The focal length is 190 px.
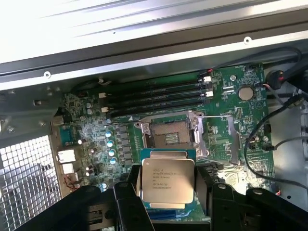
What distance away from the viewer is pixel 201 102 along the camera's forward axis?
275 mm

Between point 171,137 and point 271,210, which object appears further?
point 171,137

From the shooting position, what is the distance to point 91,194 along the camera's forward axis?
9.7 centimetres

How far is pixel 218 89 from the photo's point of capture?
277 millimetres

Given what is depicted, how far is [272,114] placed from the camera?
24.4 cm

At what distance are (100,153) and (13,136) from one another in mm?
129

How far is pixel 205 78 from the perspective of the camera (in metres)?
0.259

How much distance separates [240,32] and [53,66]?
13.0 cm

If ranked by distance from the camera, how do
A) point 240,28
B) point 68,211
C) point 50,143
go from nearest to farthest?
1. point 68,211
2. point 240,28
3. point 50,143

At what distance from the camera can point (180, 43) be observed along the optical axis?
126 mm

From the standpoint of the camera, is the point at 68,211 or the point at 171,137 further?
the point at 171,137

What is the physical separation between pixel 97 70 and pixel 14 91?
96 mm

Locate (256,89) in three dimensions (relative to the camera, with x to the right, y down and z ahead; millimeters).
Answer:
(150, -42, 274)

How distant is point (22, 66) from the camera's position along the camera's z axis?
0.134 metres

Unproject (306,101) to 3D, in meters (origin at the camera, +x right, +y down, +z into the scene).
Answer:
(0.227, -0.024, 0.279)

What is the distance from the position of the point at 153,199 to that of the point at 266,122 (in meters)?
0.223

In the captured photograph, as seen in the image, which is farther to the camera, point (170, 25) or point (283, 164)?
point (283, 164)

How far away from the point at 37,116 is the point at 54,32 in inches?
6.79

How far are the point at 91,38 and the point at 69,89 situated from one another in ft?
0.465

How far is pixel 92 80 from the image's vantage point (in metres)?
0.238

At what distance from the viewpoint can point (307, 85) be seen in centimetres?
25.9

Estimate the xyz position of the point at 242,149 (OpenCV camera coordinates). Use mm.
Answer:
(133, 48, 283)

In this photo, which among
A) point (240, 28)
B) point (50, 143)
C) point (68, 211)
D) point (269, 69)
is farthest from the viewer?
point (269, 69)
